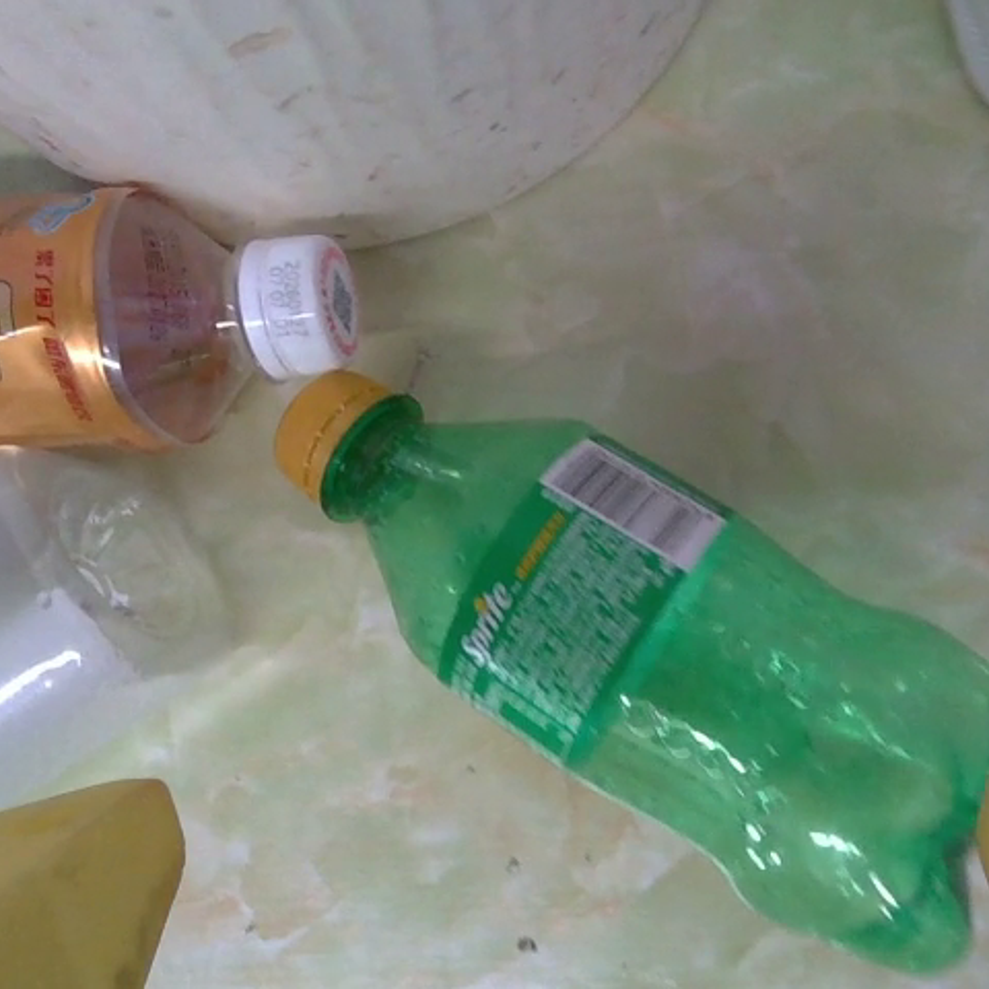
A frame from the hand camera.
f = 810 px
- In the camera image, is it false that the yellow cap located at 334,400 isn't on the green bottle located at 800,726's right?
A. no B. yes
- A. no
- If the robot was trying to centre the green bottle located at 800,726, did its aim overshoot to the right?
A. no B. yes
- A. no
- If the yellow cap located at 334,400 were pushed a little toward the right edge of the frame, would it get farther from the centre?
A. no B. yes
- A. no
